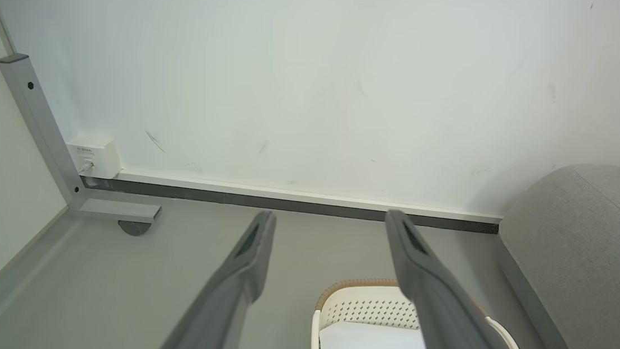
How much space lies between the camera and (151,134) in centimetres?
68.2

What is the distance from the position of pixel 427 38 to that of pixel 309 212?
20.15 inches

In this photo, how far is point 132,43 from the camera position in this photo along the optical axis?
0.573 m

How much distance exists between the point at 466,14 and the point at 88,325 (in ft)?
2.981

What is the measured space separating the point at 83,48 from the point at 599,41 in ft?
3.453

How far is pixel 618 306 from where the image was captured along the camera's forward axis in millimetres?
362

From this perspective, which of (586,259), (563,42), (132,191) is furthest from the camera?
(132,191)

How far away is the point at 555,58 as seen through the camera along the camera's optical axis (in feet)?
1.789

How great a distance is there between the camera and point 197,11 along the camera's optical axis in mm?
539

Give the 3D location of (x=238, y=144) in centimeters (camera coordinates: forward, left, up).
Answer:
(68.9, 17.4, 7.2)

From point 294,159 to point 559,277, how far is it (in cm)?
61.4

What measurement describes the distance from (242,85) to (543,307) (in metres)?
0.779

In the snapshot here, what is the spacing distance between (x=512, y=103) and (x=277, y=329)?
70.4 cm

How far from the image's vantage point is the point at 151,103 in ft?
2.098

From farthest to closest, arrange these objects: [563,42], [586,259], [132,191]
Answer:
[132,191] → [563,42] → [586,259]

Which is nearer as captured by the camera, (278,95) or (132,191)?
(278,95)

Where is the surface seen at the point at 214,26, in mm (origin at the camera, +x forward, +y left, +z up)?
(551, 183, 283)

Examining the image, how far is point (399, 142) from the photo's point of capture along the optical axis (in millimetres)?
668

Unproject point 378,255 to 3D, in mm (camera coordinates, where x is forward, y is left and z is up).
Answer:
(696, -181, -212)

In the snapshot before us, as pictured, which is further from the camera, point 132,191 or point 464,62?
point 132,191

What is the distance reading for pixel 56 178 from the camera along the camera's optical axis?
0.557 m

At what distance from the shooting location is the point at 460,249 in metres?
0.745

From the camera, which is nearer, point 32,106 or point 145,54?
point 32,106
